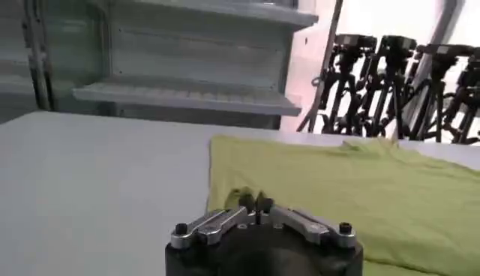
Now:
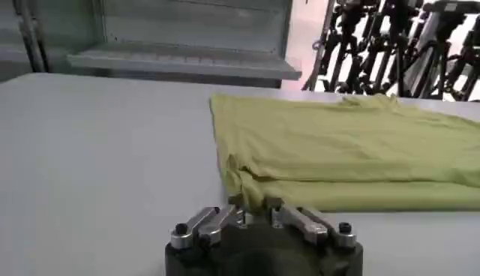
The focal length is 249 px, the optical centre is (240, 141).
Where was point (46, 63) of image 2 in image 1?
[51, 95]
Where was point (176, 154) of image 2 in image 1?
[172, 208]
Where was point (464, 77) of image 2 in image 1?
[461, 115]
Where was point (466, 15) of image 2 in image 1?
[458, 57]
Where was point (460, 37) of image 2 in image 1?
[453, 77]
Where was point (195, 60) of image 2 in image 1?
[197, 95]
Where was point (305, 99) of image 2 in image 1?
[305, 142]
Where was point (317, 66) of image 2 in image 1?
[317, 102]
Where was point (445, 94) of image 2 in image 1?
[443, 131]
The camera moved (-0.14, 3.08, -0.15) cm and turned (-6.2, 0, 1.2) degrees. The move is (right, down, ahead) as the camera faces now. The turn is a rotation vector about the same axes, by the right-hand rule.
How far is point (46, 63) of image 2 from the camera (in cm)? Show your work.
In image 1: (51, 95)
Lens distortion: small
Corrected for the turn = (51, 95) rotated by (6.2, 0, -1.2) degrees = (45, 71)
Shift in y = 71 − 63 = 8 px, too small to triangulate
Estimated depth ≈ 81.7 cm
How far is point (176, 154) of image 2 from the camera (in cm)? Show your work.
In image 1: (172, 208)
Lens distortion: small
Corrected for the turn = (172, 208) rotated by (6.2, 0, -1.2) degrees = (175, 181)
Shift in y = 181 − 154 = 27 px
Pixels from centre = 181 − 141 = 40 px
Depth = (focal length × move down − pixels from centre × move ahead) / shift = (249 × 3.08 − 40 × (-0.15)) / 27 = (766.92 − (-6)) / 27 = 772.92 / 27 = 28.6 cm
